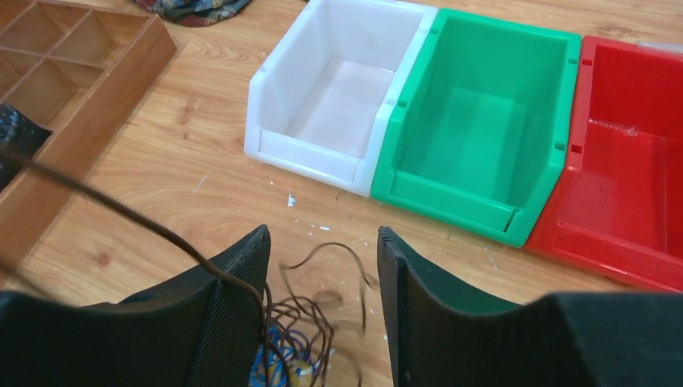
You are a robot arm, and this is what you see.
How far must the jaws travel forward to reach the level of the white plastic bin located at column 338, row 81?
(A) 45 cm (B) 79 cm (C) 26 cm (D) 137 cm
C
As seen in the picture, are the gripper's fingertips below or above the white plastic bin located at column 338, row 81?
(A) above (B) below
B
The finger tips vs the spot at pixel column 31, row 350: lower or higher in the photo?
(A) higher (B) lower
A
